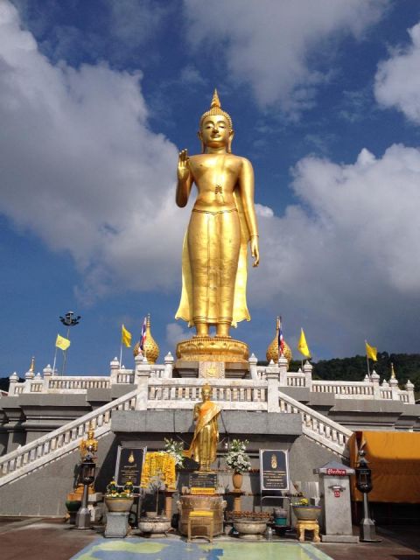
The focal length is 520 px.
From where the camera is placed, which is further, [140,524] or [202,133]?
[202,133]

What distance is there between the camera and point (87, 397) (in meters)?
18.8

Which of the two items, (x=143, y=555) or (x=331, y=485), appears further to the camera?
(x=331, y=485)

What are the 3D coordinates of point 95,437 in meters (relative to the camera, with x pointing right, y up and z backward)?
(-3.12, -4.32, -14.31)

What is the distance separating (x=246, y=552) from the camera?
878 cm

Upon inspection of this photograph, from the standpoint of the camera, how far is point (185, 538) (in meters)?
10.0

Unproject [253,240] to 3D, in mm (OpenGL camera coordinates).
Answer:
(1909, 1754, -23078)

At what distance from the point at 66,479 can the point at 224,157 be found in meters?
15.3

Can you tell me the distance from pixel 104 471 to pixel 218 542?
544 cm

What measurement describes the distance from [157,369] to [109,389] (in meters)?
2.08

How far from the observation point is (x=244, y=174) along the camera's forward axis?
23703mm

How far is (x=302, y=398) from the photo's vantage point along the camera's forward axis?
18.5 meters

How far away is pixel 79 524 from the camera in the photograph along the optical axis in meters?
10.9

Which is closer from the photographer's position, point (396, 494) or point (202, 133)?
point (396, 494)

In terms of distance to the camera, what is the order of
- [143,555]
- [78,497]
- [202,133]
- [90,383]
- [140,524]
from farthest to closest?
[202,133] → [90,383] → [78,497] → [140,524] → [143,555]

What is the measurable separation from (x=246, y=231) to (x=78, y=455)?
13.1 m

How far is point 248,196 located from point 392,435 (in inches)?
514

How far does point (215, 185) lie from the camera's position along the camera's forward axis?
2331 centimetres

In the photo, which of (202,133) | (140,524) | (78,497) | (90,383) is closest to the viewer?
(140,524)

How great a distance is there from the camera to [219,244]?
74.9ft

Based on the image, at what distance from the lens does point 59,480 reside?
544 inches

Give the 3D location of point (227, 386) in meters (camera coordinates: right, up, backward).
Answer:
(0.48, -2.97, -14.65)

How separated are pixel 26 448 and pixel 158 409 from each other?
3.67 metres
